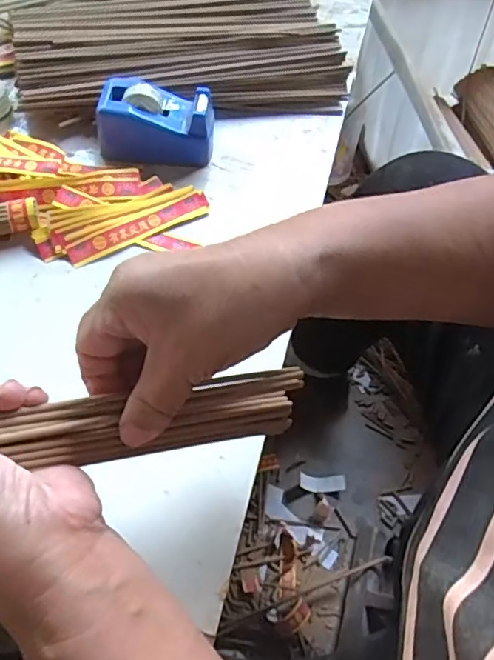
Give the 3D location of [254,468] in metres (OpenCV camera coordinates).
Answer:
(0.003, 0.084, 0.349)

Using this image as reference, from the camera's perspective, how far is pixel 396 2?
3.361ft

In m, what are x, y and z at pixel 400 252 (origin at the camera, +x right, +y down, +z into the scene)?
(0.066, -0.034, 0.245)

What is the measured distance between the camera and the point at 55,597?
0.200m

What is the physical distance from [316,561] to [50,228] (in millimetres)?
553

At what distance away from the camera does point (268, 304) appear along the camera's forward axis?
0.741ft

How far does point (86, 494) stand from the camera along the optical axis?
233mm

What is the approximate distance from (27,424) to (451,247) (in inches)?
8.06

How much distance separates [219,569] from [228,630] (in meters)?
0.421

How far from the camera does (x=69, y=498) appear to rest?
0.224 meters

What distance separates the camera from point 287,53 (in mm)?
531

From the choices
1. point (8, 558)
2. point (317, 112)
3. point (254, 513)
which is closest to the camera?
point (8, 558)

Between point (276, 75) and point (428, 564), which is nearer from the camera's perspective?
point (428, 564)

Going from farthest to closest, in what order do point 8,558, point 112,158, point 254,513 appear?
point 254,513 → point 112,158 → point 8,558

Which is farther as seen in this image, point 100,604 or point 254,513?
point 254,513

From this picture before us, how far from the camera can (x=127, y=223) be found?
1.431ft

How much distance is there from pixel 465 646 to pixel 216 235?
33.1 centimetres

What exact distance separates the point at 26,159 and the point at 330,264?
0.337 m

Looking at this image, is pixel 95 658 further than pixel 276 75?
No

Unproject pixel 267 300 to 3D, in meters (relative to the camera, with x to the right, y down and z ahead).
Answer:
(0.008, -0.012, 0.225)

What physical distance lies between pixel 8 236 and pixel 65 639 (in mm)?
317

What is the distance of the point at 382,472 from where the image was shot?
82.0cm

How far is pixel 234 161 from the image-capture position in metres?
0.491
